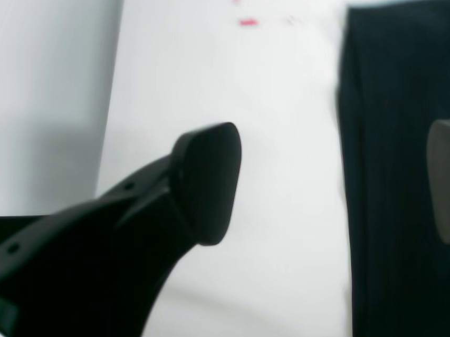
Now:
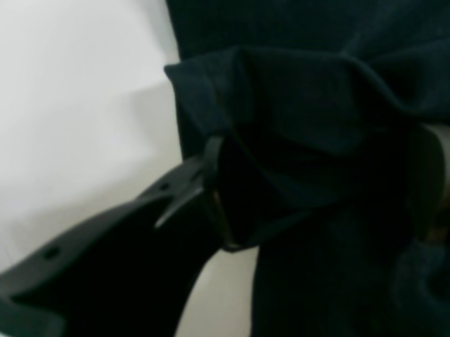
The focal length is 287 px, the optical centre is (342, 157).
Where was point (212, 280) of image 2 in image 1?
out of view
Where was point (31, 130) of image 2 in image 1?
[284, 252]
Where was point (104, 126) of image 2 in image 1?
[327, 268]
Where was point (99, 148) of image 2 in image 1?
[320, 279]
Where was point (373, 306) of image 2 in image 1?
out of view
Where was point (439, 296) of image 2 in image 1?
out of view
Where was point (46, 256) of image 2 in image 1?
on the gripper
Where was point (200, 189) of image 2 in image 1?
on the gripper
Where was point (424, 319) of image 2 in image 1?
out of view
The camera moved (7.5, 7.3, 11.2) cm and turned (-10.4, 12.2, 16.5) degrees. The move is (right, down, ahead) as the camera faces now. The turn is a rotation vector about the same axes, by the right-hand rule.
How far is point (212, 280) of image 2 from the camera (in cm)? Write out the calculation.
Same point in image 1: out of view, so can't triangulate
Depth by eye ≈ 13.4 cm
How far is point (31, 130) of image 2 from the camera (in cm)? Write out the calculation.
Same point in image 1: (284, 252)
Lens distortion: too large to triangulate
Depth by eye ≈ 14.6 cm
